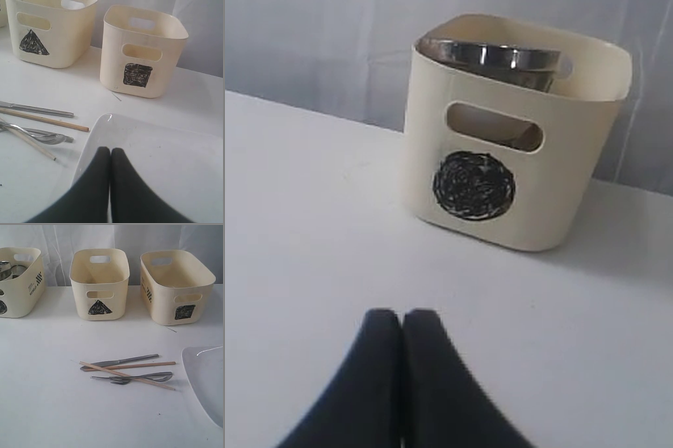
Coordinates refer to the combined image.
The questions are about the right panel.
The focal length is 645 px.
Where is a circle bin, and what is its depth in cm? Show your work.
Location: (513, 133)
Edge pixels: (408, 107), (599, 154)
Size in the image = √((599 - 408)² + (154 - 107)²) = 197 px
True size ≈ 15.4 cm
Distance from the camera = focal length · true size / size in the image = 645 · 15.4 / 197 = 50.4 cm
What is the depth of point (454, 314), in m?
0.45
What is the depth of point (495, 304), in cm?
47.1
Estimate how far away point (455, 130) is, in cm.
50.9
